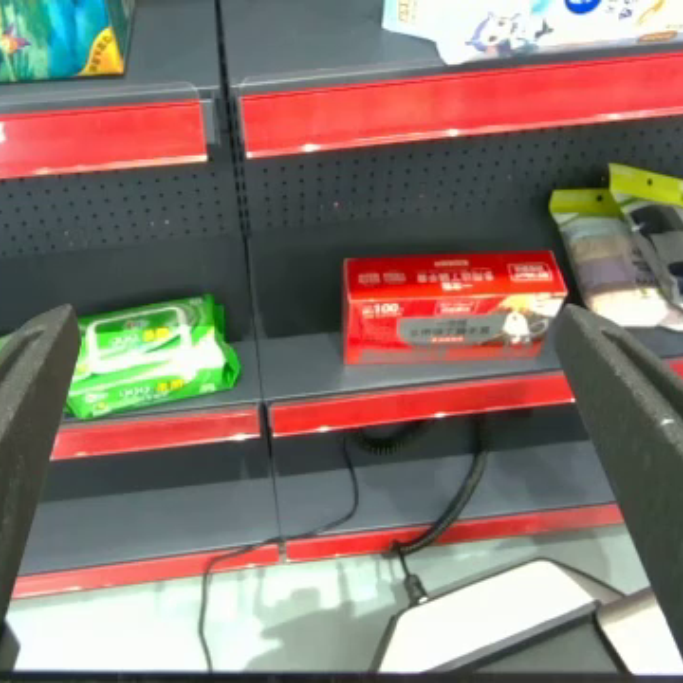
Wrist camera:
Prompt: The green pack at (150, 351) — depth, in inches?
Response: I'd say 23.9 in.

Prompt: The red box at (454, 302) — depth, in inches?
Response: I'd say 23.3 in.

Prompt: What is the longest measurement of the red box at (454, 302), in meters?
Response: Roughly 0.215 m at its longest.

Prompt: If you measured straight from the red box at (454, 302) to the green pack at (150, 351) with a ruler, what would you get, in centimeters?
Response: Close to 29.9 cm.

